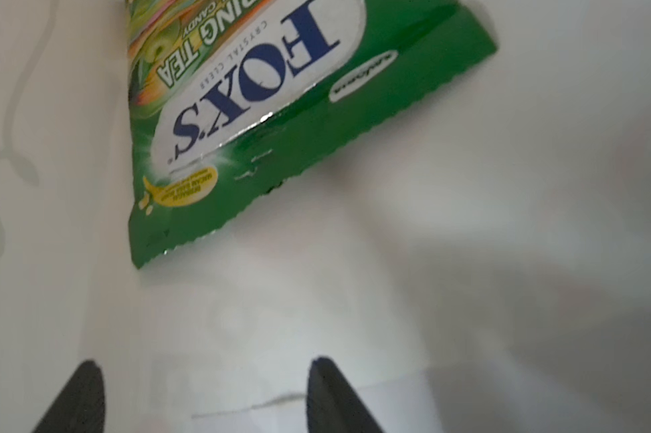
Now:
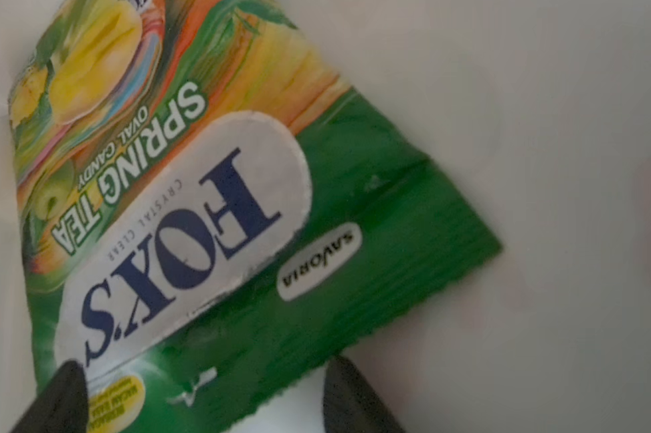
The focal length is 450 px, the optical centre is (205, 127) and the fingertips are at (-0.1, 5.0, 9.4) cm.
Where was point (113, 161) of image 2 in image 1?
[213, 14]
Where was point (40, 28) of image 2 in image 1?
out of view
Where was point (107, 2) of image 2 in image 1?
out of view
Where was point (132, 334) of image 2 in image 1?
[213, 134]
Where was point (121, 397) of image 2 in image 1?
[199, 181]
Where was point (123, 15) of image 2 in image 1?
out of view
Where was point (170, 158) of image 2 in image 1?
[260, 7]
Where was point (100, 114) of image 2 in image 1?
out of view
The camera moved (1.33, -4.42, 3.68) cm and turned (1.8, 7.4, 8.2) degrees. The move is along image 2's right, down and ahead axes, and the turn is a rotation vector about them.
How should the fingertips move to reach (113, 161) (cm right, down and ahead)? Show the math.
Same point in image 1: (213, 14)
Lens distortion: small, but non-square pixels can throw off triangulation
Estimated depth ~ 13.7 cm
Right of the camera = (x - centre x) * depth / focal length = (113 - 205) * 13.7 / 450 = -2.8 cm
Down from the camera = (y - centre y) * depth / focal length = (161 - 127) * 13.7 / 450 = 1.0 cm
From the fingertips = (right, down, depth) - fingertips = (-2.8, 1.0, 13.7) - (-0.1, 5.0, 9.4) = (-2.7, -4.0, 4.3) cm
Would the fingertips close on that exact spot? no
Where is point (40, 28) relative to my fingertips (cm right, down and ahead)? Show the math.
Same point in image 1: out of view, so can't triangulate
Estimated depth ~ 21.3 cm
Right of the camera ~ -7.8 cm
Down from the camera ~ -4.4 cm
From the fingertips = (right, down, depth) - fingertips = (-7.8, -4.4, 21.3) - (-0.1, 5.0, 9.4) = (-7.7, -9.4, 11.9) cm
Would the fingertips close on that exact spot? no
